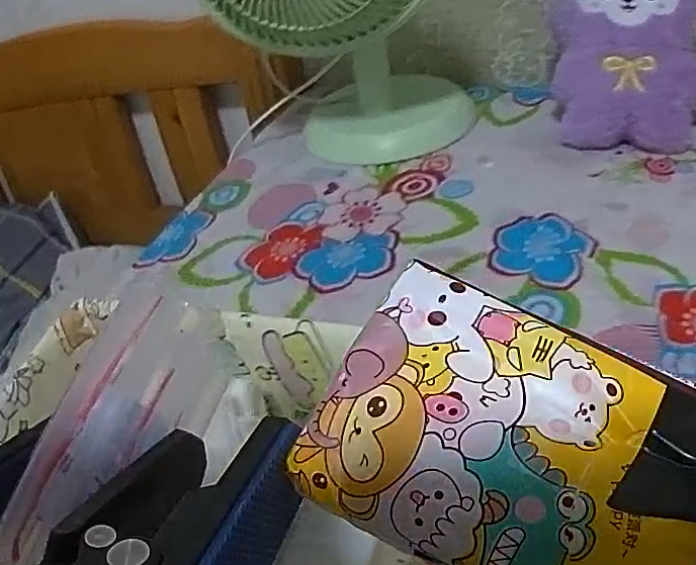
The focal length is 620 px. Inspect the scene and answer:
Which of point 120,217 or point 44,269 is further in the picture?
point 120,217

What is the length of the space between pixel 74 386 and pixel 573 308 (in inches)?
11.66

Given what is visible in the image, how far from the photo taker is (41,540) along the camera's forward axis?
0.121 meters

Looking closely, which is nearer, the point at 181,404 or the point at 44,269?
the point at 181,404

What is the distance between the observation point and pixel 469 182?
19.39 inches

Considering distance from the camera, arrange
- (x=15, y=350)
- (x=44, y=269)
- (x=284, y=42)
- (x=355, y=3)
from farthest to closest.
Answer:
1. (x=44, y=269)
2. (x=15, y=350)
3. (x=284, y=42)
4. (x=355, y=3)

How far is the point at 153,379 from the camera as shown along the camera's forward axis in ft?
0.518

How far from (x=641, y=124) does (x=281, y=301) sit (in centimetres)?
32.4

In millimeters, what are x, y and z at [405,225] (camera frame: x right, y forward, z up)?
(42, 463, 42)

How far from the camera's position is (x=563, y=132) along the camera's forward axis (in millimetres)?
509

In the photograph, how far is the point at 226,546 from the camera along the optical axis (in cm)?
8.6

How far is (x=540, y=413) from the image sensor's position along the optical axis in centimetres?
9.9

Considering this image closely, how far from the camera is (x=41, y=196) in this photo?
102.6cm

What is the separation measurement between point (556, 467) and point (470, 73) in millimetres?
624

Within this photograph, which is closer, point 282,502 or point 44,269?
point 282,502

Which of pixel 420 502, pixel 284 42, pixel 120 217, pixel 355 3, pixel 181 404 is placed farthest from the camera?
pixel 120 217

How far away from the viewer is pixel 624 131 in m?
0.480

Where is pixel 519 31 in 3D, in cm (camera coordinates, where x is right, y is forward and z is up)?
(17.0, 60.0, 26.5)

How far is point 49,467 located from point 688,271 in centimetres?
37.4

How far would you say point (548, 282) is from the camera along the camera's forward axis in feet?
1.255

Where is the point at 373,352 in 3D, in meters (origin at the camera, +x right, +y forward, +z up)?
(0.005, 0.117, -0.013)

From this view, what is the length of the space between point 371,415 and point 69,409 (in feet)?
0.268

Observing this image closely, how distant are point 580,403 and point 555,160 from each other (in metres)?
0.440
